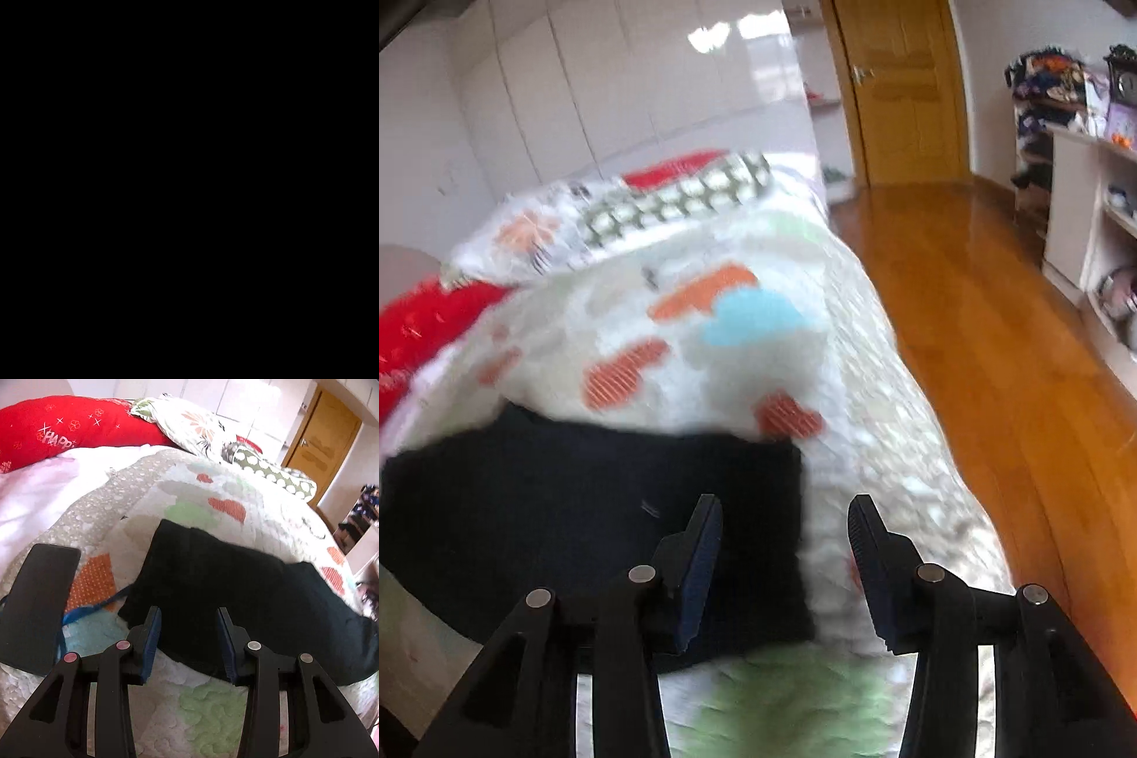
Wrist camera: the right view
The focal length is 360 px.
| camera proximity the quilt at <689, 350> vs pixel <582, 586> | pixel <582, 586> |
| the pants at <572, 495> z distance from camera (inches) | 8 |
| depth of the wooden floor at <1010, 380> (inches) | 32 |
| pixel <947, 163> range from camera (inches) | 87 |
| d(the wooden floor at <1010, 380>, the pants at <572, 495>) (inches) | 40 |
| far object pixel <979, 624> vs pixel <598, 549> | pixel <598, 549> |
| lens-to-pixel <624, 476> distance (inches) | 8 |
